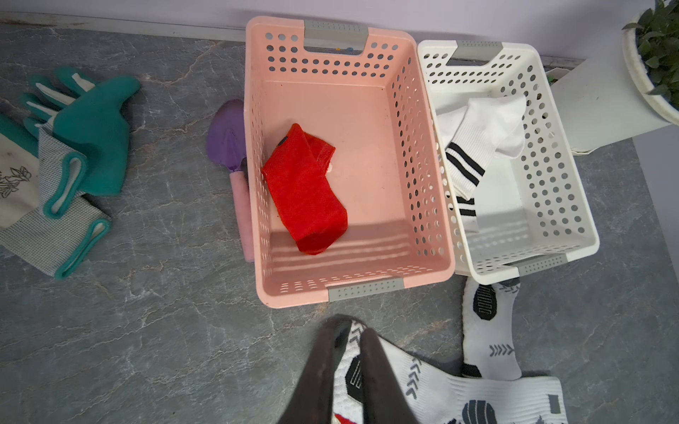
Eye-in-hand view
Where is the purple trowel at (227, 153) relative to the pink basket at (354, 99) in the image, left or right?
Left.

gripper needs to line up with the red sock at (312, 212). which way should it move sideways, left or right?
Left.

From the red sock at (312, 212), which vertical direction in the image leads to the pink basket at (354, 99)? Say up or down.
Up.

